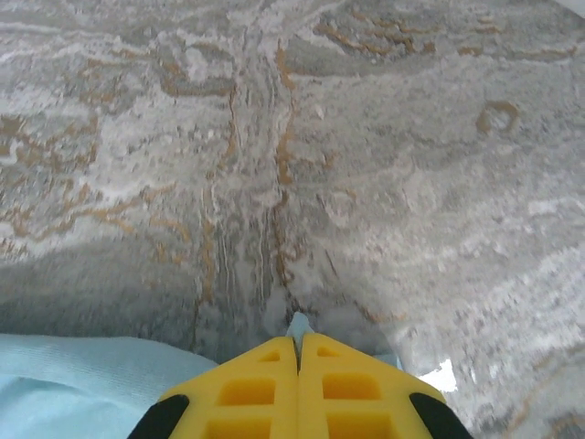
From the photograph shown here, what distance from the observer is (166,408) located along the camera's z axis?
6.1 cm

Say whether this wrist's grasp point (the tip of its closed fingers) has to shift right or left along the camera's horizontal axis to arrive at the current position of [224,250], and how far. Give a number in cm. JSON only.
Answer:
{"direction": "left", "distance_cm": 2.6}

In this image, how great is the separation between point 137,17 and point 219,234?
7.7cm

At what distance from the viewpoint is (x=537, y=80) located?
0.397ft

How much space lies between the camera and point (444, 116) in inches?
4.81

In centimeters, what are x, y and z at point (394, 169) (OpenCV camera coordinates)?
(3.5, -1.7, 12.4)

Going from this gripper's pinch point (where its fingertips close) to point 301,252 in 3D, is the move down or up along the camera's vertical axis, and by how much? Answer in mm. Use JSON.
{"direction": "up", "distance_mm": 24}

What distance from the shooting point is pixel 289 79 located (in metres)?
0.12

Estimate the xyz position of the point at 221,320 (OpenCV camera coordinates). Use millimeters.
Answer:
(-26, 37, 130)

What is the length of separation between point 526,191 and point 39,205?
17.2cm

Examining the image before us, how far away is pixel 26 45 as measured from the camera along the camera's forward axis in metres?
0.12

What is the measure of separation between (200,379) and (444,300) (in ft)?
0.31

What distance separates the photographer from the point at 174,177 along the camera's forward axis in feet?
0.41

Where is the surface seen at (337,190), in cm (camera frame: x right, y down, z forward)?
(1.5, -1.0, 12.5)

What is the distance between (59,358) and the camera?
10.9cm

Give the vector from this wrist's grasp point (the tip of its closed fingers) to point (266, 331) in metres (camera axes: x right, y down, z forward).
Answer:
(-0.011, 0.005, 0.037)

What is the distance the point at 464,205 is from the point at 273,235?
6.8 centimetres

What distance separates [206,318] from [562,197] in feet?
0.44

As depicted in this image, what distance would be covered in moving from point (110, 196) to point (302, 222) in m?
0.07

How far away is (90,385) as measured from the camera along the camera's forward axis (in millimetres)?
107

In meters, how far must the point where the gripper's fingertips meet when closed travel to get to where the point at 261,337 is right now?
0.04

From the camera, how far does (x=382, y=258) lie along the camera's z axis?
0.13 m
